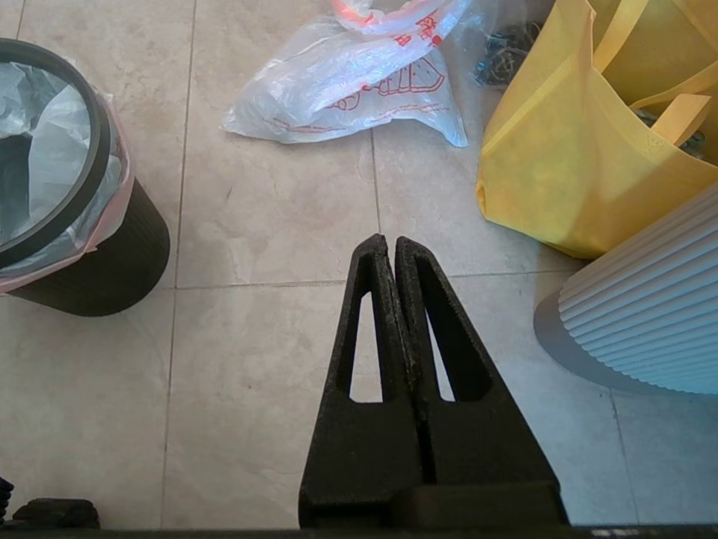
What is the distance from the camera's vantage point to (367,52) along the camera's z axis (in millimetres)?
674

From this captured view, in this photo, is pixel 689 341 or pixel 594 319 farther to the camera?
pixel 594 319

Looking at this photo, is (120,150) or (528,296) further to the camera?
(528,296)

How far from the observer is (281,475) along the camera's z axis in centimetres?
61.0

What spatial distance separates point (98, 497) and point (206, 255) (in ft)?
1.119

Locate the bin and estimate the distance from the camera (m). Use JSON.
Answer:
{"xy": [107, 261], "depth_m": 0.551}

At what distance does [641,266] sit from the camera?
448 mm

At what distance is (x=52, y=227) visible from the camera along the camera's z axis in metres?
0.434

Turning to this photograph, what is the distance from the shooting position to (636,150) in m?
0.448

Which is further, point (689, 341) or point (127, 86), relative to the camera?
point (127, 86)

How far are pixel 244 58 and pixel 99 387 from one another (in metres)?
0.581

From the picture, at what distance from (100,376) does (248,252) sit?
0.261m

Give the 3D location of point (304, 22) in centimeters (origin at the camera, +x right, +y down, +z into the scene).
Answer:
(-9.8, -44.1, 86.5)

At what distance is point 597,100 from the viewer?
45.8 cm

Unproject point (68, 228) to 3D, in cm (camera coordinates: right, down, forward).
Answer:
(-27.2, -3.8, 44.6)

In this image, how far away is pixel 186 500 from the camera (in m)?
0.601

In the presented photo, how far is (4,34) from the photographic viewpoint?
84.6 centimetres

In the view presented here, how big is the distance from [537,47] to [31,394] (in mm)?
775
